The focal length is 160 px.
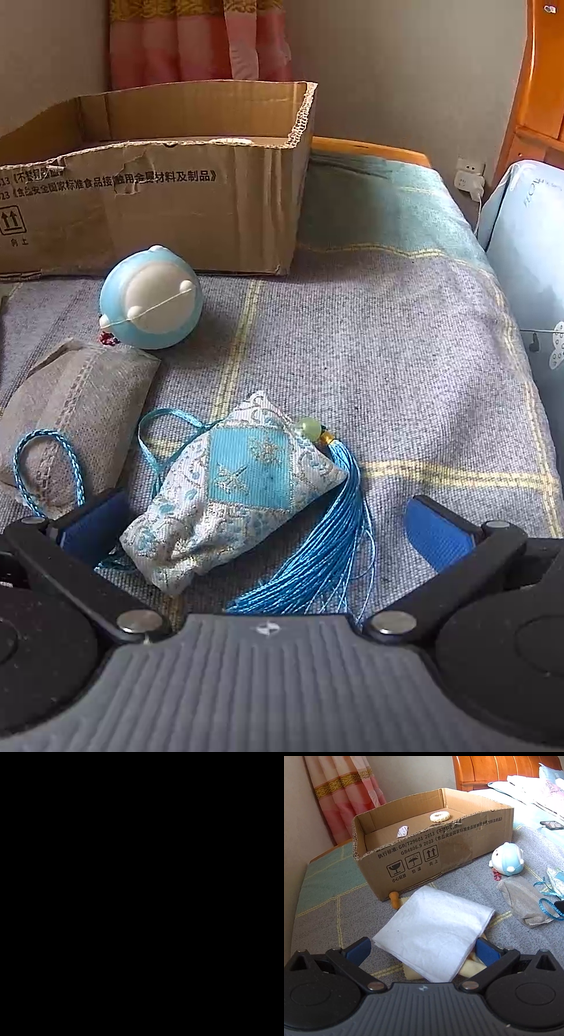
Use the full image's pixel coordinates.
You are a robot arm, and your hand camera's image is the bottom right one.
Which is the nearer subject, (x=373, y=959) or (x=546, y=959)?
(x=546, y=959)

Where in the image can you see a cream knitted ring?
(439, 816)

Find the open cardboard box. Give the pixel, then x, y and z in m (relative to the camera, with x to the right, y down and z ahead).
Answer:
(446, 846), at (0.029, -0.064, 0.202)

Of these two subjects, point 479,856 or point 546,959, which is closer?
point 546,959

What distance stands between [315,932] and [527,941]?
290 millimetres

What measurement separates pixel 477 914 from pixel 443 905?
0.040 metres

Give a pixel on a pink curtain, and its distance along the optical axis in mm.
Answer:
(347, 792), 578 mm

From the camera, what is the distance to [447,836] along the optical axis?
7.55 inches

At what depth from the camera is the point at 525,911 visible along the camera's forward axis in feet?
0.496

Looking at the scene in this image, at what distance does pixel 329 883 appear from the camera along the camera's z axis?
0.280 metres

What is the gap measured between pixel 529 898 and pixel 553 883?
0.219 feet

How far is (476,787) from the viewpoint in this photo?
0.969 meters

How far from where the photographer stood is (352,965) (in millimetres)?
73

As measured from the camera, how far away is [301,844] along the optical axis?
358 millimetres

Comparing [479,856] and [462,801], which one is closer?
[479,856]

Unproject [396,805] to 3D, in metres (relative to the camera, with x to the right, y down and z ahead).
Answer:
(-0.069, -0.227, 0.356)

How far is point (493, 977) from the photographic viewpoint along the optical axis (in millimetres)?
62

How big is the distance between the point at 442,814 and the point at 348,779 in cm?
56.5

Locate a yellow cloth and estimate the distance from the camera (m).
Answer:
(472, 967), 0.120 m

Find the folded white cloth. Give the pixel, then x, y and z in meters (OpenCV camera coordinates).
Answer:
(436,928), at (0.012, 0.031, 0.153)

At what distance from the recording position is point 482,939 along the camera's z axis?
0.125m

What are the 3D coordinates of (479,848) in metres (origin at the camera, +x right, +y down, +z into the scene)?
(0.084, -0.073, 0.228)
